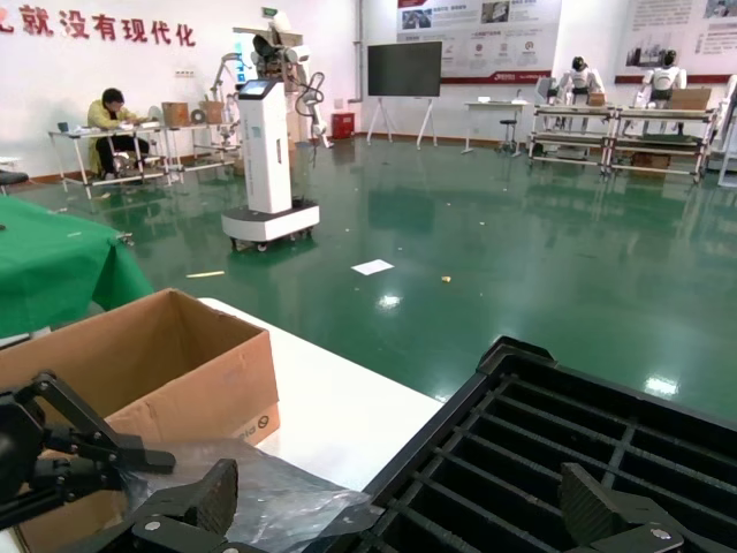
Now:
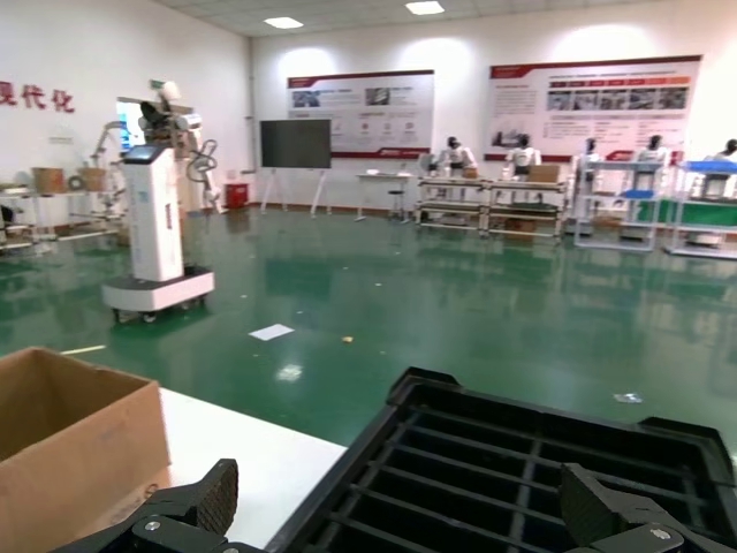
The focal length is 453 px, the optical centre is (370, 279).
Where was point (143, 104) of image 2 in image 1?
[256, 36]
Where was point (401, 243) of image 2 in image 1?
[510, 178]
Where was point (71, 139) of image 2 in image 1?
[193, 73]
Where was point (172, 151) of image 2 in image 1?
[282, 85]
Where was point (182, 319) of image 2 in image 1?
[290, 250]
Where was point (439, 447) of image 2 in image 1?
[525, 420]
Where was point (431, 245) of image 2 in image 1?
[543, 181]
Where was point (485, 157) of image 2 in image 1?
[616, 79]
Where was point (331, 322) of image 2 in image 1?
[430, 259]
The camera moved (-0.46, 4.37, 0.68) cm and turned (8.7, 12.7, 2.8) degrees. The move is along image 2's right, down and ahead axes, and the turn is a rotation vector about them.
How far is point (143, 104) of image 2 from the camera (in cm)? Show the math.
Same point in image 1: (256, 36)
Lens distortion: small
Without the rotation = (256, 36) rotated by (-8.7, -12.7, -2.8) degrees = (142, 111)
Parallax in y = 111 − 104 = 7 px, too small to triangulate
Depth by eye ≈ 319.7 cm
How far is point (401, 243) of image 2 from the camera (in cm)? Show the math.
Same point in image 1: (510, 178)
Lens distortion: small
Without the rotation = (510, 178) rotated by (-8.7, -12.7, -2.8) degrees = (400, 247)
Parallax in y = 247 − 243 = 4 px, too small to triangulate
Depth by eye ≈ 565.0 cm
